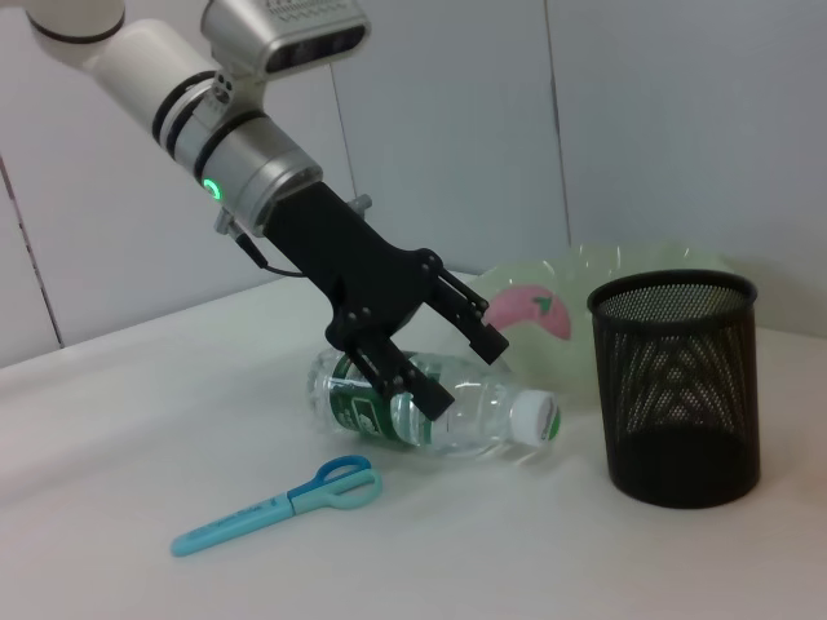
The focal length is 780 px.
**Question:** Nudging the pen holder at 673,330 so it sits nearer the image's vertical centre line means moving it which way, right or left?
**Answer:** Left.

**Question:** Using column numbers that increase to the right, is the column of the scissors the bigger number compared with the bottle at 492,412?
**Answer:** No.

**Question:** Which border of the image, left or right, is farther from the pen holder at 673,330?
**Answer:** Left.

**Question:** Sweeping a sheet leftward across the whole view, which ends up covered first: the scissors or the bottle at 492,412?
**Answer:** The bottle.

